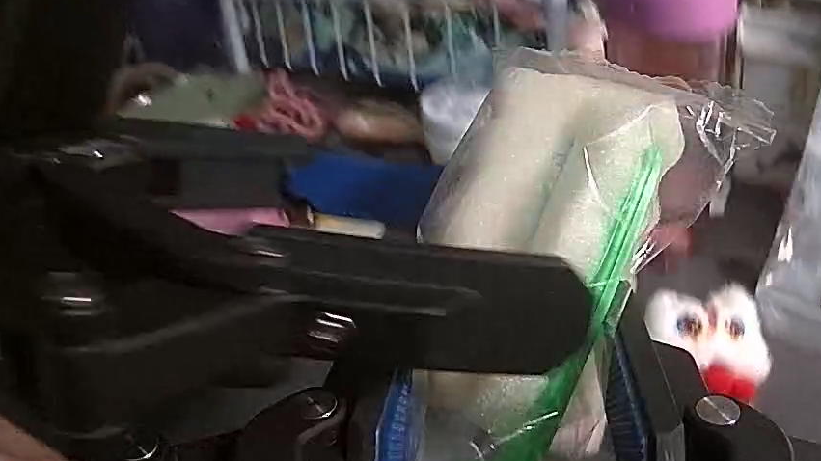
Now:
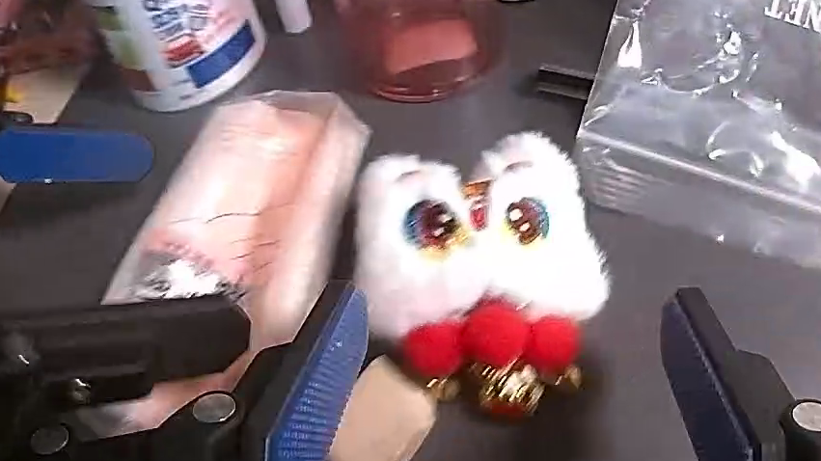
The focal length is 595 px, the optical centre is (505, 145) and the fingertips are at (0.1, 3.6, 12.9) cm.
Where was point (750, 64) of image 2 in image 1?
out of view
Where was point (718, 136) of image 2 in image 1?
out of view
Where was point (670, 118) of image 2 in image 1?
[803, 284]
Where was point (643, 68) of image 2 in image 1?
[792, 258]
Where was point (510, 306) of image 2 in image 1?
[725, 369]
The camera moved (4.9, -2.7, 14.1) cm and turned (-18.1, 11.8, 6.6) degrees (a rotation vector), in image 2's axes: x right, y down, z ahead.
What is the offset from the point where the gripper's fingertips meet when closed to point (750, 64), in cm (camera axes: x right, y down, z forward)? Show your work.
Same point in image 1: out of view, so can't triangulate
Depth by eye ≈ 16.6 cm
Right of the camera ≈ 7.3 cm
Down from the camera ≈ -2.4 cm
Offset = (right, down, depth) - fingertips = (7.3, -2.4, 16.6) - (0.1, 3.6, 12.9) = (7.2, -6.0, 3.7) cm
Is that point where the fingertips would close? no
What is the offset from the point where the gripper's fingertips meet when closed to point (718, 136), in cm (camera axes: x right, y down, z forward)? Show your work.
Same point in image 1: out of view, so can't triangulate
Depth by eye ≈ 16.7 cm
Right of the camera ≈ 6.2 cm
Down from the camera ≈ -0.3 cm
Offset = (right, down, depth) - fingertips = (6.2, -0.3, 16.7) - (0.1, 3.6, 12.9) = (6.1, -3.9, 3.8) cm
Is that point where the fingertips would close? no
